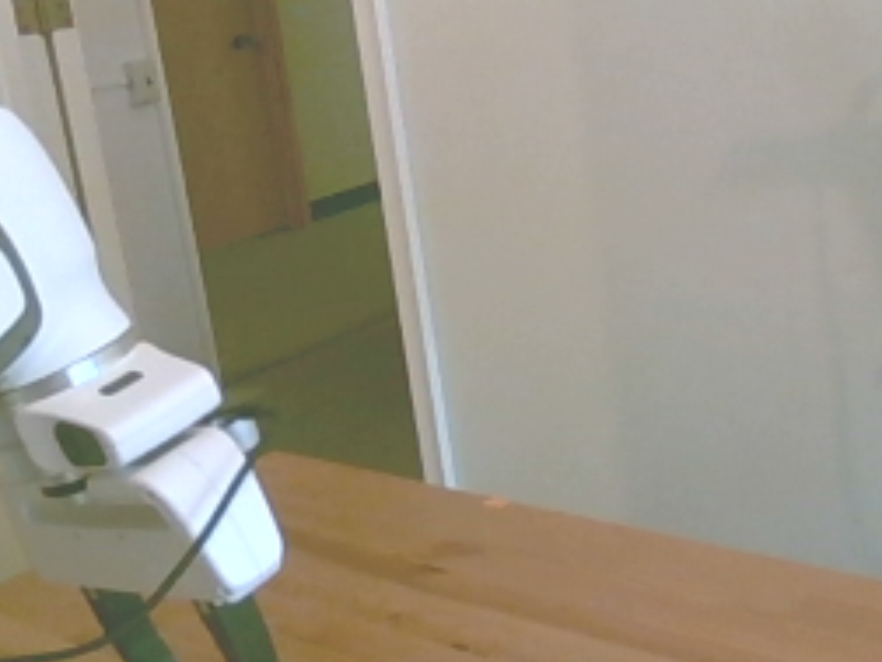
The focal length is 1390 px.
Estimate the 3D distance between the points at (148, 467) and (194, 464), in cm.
2.0
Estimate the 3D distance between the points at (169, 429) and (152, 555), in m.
0.078
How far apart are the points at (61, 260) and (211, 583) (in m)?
0.167
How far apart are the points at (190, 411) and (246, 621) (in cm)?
11.6
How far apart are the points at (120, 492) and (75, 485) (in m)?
0.026
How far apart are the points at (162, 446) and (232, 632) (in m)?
0.104
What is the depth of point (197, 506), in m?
0.629
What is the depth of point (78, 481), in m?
0.676
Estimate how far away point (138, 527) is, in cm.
67.2
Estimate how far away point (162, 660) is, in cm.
75.9
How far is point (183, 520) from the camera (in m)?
0.629
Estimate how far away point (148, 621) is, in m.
0.756
